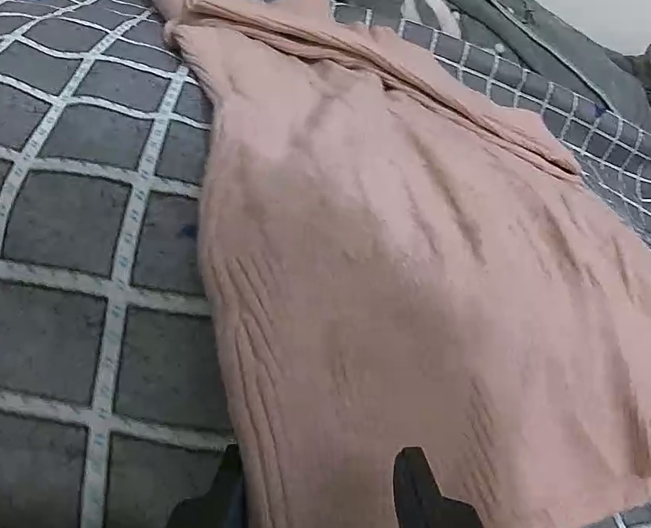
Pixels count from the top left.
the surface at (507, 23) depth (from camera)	22.7in
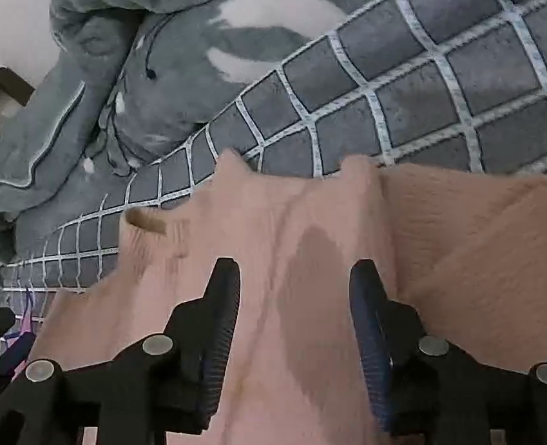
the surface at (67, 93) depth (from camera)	15.1in
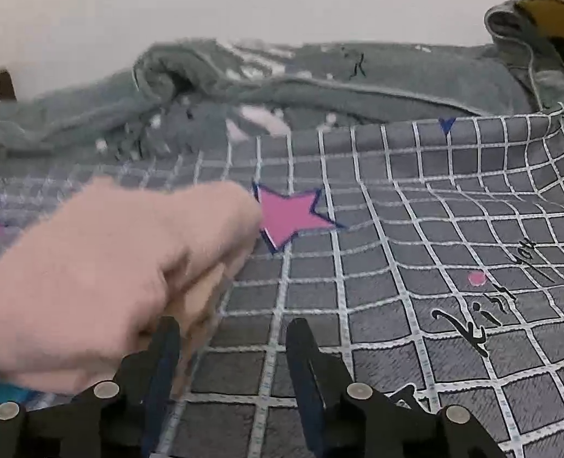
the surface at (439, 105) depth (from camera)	16.2in
